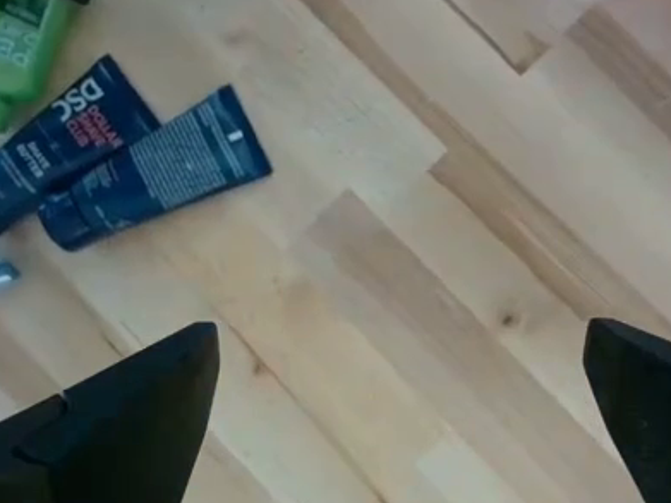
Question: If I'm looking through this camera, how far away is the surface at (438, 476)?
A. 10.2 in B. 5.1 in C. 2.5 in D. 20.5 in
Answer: A

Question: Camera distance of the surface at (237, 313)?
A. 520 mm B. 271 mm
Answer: B

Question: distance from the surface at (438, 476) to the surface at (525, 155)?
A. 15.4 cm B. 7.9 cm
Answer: A

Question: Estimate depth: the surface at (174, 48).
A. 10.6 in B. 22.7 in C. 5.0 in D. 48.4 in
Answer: A

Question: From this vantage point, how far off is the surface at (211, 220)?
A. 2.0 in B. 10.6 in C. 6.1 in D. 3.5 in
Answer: B

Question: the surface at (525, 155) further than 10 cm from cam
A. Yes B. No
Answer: A

